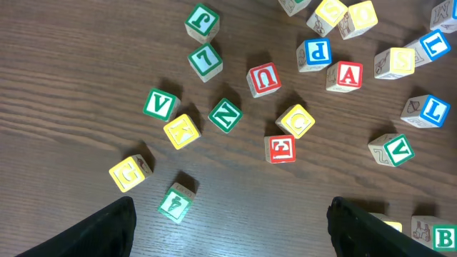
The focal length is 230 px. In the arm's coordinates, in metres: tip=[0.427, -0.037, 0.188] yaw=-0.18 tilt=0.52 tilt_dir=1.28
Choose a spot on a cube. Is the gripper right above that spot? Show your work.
Cube: pixel (345, 75)
Going straight down, the gripper lands at: (219, 165)
Gap right in the picture ≈ 0.145 m
Gap up in the picture ≈ 0.107 m
Picture right, in the arm's axes = (cos(yaw), sin(yaw)) = (cos(-0.18), sin(-0.18)) = (0.984, -0.179)
Picture up, in the arm's axes = (-sin(yaw), cos(yaw)) = (0.179, 0.984)
Move = gap right × picture right + gap up × picture up = 0.145 × (0.984, -0.179) + 0.107 × (0.179, 0.984) = (0.162, 0.079) m
Target = tip + move = (0.427, -0.037) + (0.162, 0.079) = (0.589, 0.042) m
Length of the move = √(0.162² + 0.079²) = 0.180 m
Lined up (within 0.02 m)? 0.180 ≥ 0.02, so no
